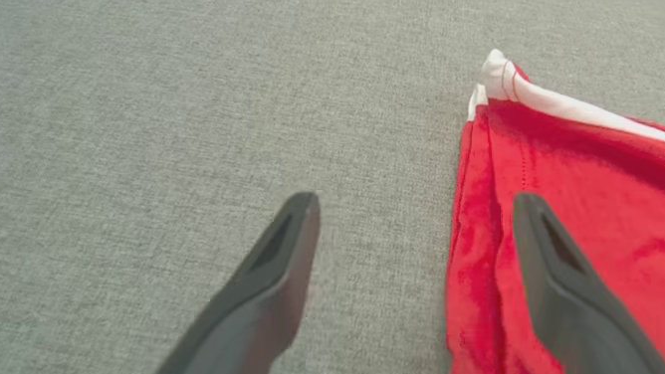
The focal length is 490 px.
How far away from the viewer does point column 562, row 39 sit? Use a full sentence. In camera coordinates, point column 562, row 39 has a depth of 0.253 meters.
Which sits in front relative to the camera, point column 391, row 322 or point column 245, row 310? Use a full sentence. Between point column 245, row 310 and point column 391, row 322, the nearer to the camera turns out to be point column 245, row 310.
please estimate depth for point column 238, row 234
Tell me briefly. Point column 238, row 234 is at a depth of 0.162 meters.
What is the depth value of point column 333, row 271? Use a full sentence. Point column 333, row 271 has a depth from the camera of 0.154 meters.
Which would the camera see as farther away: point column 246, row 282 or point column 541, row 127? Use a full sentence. Between point column 246, row 282 and point column 541, row 127, the object deeper in the scene is point column 541, row 127.
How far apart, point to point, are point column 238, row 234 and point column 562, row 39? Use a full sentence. The real-world distance between point column 238, row 234 and point column 562, row 39 is approximately 0.203 meters.
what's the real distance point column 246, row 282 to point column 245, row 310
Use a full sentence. From point column 246, row 282 to point column 245, row 310 it is 0.006 meters.
